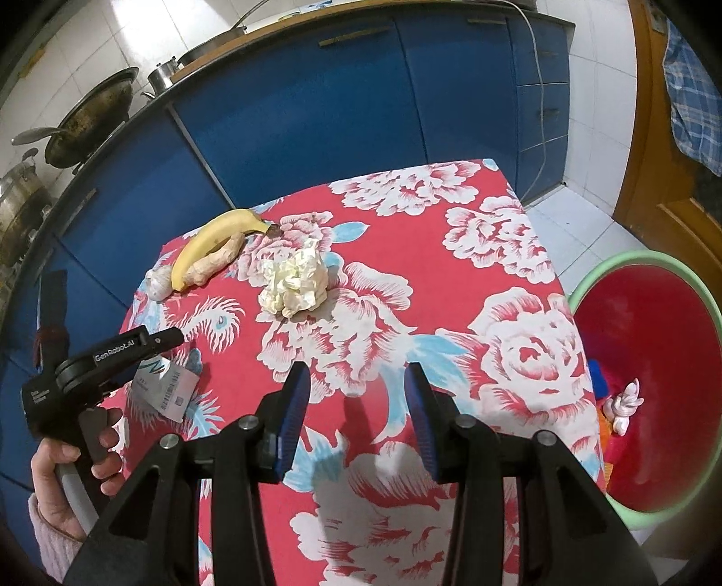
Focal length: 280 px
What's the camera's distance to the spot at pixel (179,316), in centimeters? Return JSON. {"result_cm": 28.1}
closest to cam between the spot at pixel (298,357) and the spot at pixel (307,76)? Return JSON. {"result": "spot at pixel (298,357)"}
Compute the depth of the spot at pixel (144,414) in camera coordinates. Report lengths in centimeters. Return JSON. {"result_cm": 20.9}
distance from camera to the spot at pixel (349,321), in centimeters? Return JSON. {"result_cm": 20.7}
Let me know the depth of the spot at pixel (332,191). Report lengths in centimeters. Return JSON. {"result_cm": 32.8}
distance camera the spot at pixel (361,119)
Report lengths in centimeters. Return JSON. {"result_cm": 49.6}
